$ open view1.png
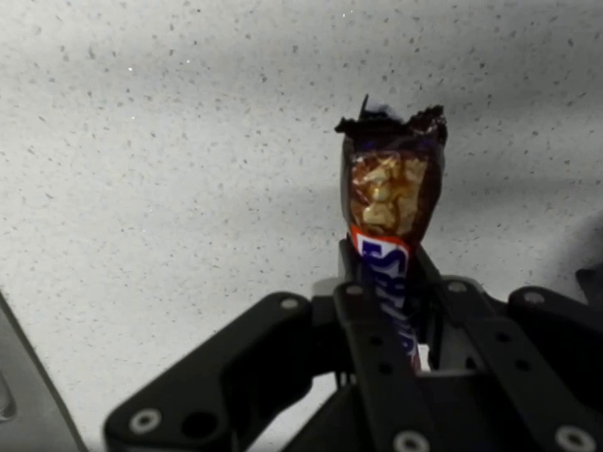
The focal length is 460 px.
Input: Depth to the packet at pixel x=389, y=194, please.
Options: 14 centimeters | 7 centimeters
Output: 14 centimeters
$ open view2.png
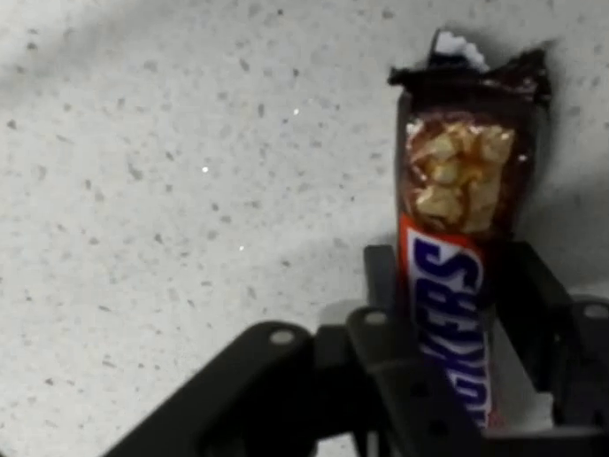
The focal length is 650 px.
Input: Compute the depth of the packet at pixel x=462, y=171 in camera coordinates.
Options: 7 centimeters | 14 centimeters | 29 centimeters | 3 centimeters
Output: 14 centimeters
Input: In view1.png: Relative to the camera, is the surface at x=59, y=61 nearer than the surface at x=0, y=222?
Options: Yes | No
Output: Yes
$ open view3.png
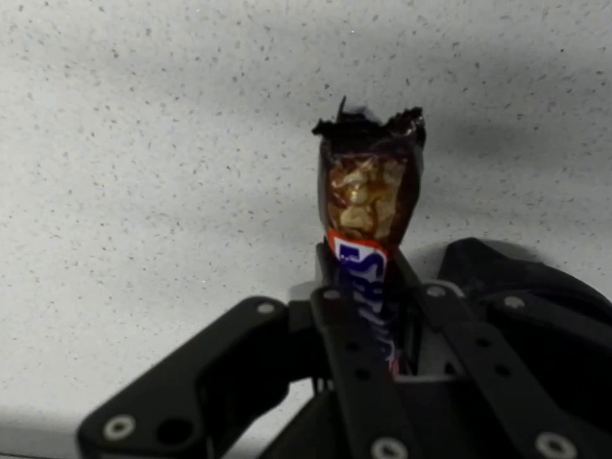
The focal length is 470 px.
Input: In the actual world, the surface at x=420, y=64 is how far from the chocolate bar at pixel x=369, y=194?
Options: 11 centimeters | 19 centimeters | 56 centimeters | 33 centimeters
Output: 11 centimeters
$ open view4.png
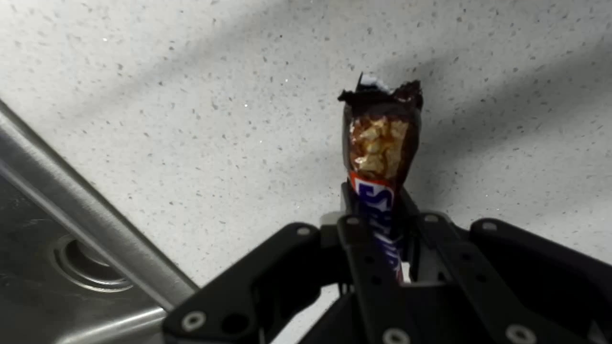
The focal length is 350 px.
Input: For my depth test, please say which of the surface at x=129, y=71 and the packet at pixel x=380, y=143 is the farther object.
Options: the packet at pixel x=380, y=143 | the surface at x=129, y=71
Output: the surface at x=129, y=71
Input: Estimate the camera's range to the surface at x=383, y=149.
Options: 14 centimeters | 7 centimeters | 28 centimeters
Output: 14 centimeters
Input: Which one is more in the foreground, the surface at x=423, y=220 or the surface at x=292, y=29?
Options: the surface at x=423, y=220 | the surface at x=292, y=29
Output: the surface at x=423, y=220
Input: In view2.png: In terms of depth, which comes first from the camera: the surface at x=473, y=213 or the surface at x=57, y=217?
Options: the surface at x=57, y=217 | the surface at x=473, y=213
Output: the surface at x=473, y=213
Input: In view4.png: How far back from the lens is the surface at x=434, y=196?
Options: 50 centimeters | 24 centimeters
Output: 24 centimeters
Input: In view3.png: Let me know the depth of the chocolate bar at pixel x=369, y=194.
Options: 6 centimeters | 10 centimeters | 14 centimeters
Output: 14 centimeters
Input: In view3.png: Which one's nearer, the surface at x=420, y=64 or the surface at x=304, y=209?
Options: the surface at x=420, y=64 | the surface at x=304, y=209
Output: the surface at x=420, y=64
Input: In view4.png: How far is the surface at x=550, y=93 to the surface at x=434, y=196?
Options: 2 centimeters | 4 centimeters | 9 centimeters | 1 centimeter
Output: 9 centimeters
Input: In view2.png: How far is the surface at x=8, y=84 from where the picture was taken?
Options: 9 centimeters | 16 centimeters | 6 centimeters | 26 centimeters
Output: 16 centimeters
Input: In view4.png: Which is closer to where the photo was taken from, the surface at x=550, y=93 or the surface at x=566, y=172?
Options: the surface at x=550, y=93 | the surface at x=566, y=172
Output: the surface at x=550, y=93
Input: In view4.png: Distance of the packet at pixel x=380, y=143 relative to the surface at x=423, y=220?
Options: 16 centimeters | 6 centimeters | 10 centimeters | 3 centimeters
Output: 3 centimeters
